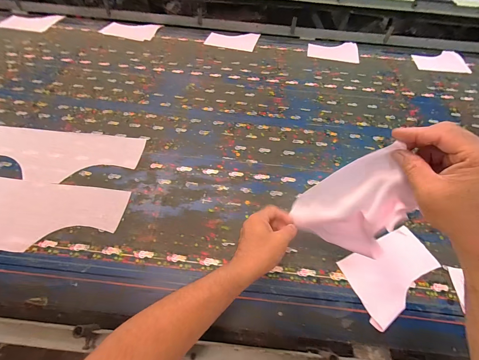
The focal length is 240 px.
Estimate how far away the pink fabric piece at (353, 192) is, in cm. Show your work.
Endpoints: (294, 222), (406, 148)
Real size ~ 20.1 cm
Size in pixels = sqrt((406 - 294)**2 + (222 - 148)**2) = 134 px
Distance from the camera = focal length * real size / size in pixels = 240 * 20.1 / 134 = 36.0 cm
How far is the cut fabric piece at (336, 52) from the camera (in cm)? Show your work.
Endpoints: (307, 46), (358, 54)
Real size ~ 24.0 cm
Size in pixels = sqrt((358 - 307)**2 + (54 - 46)**2) = 52 px
Distance from the camera = focal length * real size / size in pixels = 240 * 24.0 / 52 = 110.8 cm
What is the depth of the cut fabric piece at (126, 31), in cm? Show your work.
Endpoints: (99, 30), (155, 34)
Real size ~ 26.8 cm
Size in pixels = sqrt((155 - 99)**2 + (34 - 30)**2) = 56 px
Distance from the camera = focal length * real size / size in pixels = 240 * 26.8 / 56 = 114.9 cm
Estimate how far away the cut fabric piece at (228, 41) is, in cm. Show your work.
Endpoints: (207, 37), (256, 43)
Real size ~ 23.2 cm
Size in pixels = sqrt((256 - 207)**2 + (43 - 37)**2) = 49 px
Distance from the camera = focal length * real size / size in pixels = 240 * 23.2 / 49 = 113.6 cm
